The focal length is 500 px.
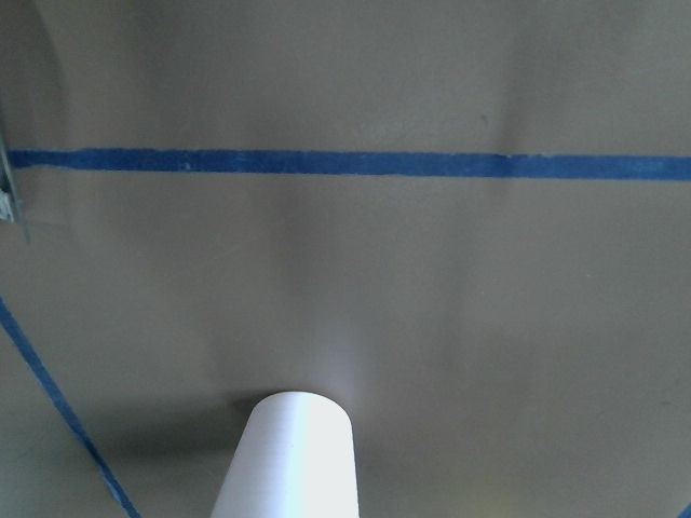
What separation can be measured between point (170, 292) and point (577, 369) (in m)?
0.201

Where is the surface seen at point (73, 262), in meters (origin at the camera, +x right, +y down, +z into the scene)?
(-0.122, 0.002, 0.224)

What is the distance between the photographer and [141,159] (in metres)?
0.187

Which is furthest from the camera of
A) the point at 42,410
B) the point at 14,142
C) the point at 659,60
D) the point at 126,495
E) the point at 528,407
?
the point at 126,495

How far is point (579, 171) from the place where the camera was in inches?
7.03

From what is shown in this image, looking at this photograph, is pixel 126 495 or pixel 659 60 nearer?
pixel 659 60

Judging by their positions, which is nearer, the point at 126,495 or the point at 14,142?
the point at 14,142

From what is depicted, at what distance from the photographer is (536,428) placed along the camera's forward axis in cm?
28.3

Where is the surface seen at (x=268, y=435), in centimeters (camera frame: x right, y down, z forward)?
(-3.9, 8.9, 24.9)

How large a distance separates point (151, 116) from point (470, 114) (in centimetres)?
11.0

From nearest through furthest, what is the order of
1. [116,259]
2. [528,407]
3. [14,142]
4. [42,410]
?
[14,142]
[116,259]
[528,407]
[42,410]

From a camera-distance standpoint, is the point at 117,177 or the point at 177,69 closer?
the point at 177,69

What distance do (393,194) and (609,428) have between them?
19.7cm

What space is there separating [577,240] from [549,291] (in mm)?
29

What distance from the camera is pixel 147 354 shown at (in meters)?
0.263

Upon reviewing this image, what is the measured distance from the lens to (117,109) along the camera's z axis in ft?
0.571

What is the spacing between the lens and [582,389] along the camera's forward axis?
25.8 cm

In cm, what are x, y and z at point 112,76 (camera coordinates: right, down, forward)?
(-7.8, -6.1, 16.6)

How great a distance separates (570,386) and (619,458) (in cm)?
8.2

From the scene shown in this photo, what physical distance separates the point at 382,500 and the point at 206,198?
26.0 centimetres

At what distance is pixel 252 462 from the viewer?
0.777 ft

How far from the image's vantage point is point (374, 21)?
0.496ft

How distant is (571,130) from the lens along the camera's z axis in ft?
0.554
